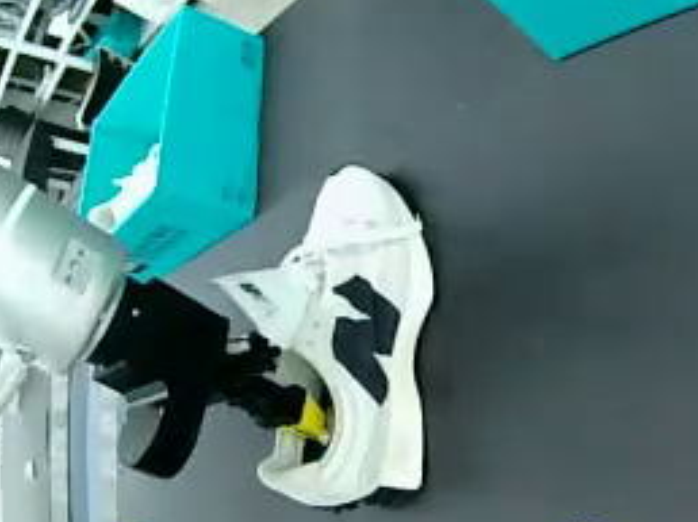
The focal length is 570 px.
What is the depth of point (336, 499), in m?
0.423
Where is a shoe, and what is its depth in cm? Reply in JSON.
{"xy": [347, 301], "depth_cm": 43.8}
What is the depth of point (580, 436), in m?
0.354
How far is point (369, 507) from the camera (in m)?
0.488
